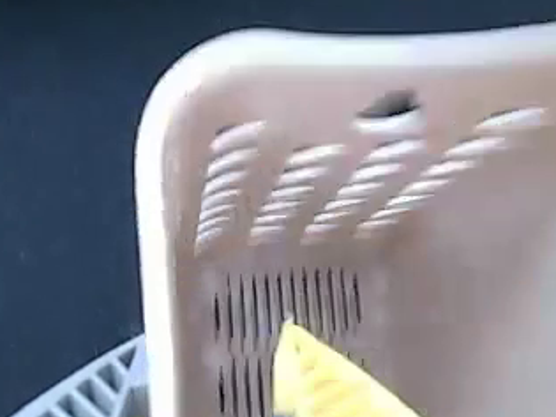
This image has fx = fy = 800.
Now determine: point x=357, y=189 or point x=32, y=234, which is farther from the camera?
point x=32, y=234

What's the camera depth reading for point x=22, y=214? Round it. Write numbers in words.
twenty-five centimetres

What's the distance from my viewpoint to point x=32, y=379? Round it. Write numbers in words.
twenty-four centimetres

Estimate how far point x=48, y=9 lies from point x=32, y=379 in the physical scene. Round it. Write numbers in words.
thirteen centimetres

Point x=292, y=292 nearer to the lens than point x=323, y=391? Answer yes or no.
no

